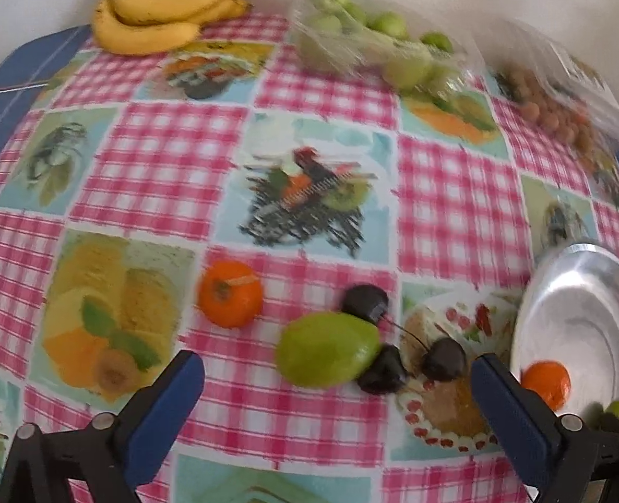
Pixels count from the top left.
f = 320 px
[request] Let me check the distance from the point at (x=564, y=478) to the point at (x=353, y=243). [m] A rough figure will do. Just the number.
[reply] 0.18
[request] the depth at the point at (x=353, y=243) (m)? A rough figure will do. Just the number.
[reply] 0.21
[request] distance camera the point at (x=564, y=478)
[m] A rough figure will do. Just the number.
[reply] 0.04
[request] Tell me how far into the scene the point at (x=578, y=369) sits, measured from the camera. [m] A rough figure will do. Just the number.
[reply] 0.18
